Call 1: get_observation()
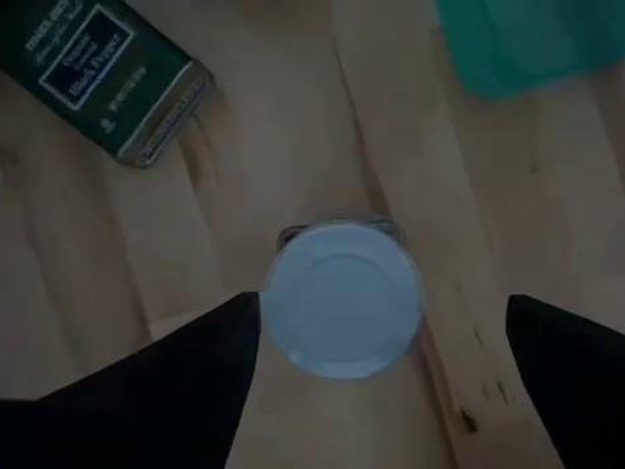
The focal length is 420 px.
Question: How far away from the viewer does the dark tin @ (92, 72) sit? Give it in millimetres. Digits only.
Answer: 194

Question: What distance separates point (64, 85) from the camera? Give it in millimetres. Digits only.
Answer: 196

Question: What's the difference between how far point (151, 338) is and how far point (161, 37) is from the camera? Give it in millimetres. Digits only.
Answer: 45

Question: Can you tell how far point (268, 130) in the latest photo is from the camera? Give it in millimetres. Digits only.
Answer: 223

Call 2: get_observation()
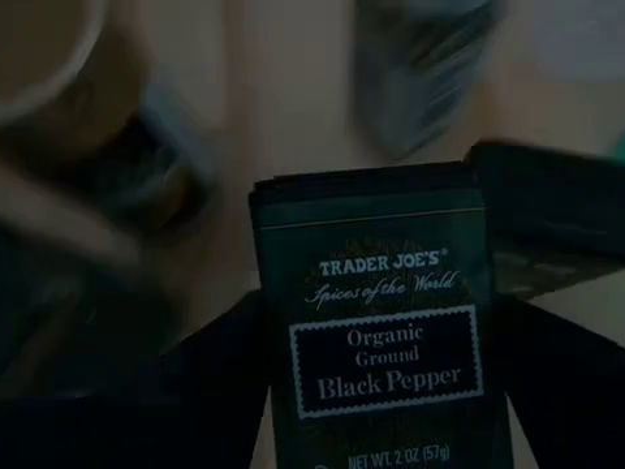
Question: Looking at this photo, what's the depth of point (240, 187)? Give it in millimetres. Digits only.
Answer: 219

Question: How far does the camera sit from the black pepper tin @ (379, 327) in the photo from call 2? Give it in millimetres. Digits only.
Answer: 87

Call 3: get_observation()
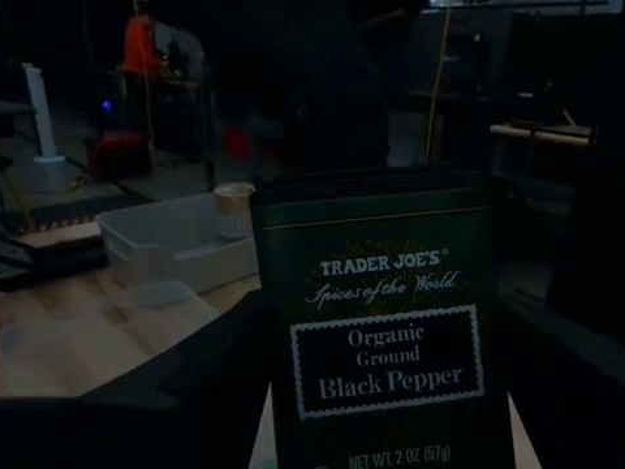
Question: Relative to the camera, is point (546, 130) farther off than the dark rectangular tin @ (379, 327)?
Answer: Yes.

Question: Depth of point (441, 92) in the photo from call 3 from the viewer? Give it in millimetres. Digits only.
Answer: 2690

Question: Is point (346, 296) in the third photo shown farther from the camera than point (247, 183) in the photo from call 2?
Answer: No.

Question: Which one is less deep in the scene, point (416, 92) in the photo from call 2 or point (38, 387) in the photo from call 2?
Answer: point (38, 387) in the photo from call 2

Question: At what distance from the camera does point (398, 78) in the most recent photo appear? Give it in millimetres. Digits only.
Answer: 3092

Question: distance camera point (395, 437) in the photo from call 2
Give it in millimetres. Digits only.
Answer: 88

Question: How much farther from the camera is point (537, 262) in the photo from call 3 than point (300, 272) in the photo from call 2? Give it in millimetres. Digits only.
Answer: 2247

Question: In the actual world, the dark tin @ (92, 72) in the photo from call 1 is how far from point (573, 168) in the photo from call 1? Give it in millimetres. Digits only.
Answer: 238

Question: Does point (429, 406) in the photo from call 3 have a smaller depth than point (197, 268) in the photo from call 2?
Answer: Yes.

